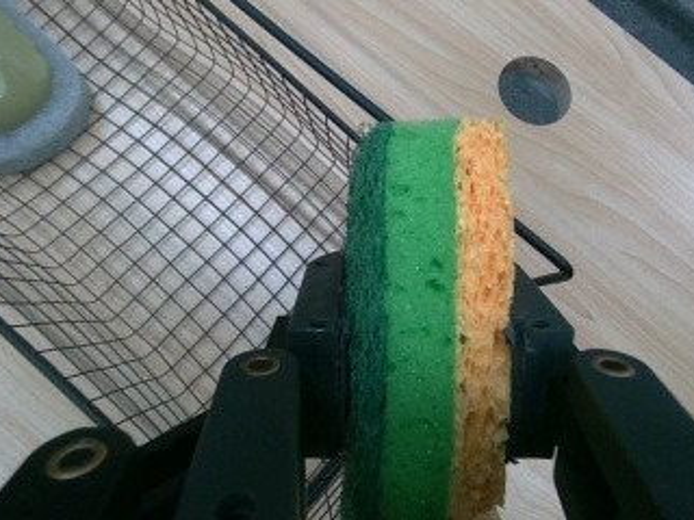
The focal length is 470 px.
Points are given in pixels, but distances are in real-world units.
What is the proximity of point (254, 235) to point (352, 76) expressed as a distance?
0.116 metres

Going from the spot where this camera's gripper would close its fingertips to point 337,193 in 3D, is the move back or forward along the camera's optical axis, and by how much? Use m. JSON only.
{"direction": "forward", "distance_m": 0.157}

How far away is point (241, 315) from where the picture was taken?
25.2 cm

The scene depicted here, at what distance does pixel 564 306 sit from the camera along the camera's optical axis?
26.7 centimetres

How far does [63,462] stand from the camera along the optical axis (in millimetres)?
58

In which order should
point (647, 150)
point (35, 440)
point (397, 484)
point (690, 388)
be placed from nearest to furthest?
point (397, 484)
point (35, 440)
point (690, 388)
point (647, 150)

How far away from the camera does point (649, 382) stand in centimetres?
6.5

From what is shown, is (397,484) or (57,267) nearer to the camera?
(397,484)

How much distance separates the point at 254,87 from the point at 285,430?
25.8 centimetres

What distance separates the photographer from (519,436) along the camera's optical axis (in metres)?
0.074

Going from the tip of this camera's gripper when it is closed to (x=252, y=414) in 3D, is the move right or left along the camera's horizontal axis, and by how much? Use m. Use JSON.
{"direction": "left", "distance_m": 0.027}

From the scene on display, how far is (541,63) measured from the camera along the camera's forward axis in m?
0.304

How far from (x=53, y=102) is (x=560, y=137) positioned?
289 millimetres

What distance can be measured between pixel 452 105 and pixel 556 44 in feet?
0.291

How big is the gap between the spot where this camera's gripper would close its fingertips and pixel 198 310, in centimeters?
16.8

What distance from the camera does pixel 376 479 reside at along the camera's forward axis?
0.072m

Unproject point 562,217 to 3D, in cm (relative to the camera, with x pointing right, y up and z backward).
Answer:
(13.1, 2.6, -27.8)

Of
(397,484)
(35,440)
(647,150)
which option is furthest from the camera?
(647,150)

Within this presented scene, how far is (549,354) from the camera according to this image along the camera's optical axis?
71 millimetres

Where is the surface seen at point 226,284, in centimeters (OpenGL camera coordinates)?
(-6.4, -1.3, -25.5)

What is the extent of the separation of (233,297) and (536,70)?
0.804ft

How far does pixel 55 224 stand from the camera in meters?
0.256

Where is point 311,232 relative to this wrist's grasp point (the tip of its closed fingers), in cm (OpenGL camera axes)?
(-3.4, 2.2, -15.3)

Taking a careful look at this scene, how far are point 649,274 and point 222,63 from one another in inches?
11.23

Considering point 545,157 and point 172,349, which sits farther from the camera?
point 545,157

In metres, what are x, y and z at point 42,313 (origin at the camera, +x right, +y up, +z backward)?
(-0.154, -0.027, -0.245)

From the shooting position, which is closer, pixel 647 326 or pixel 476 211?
pixel 476 211
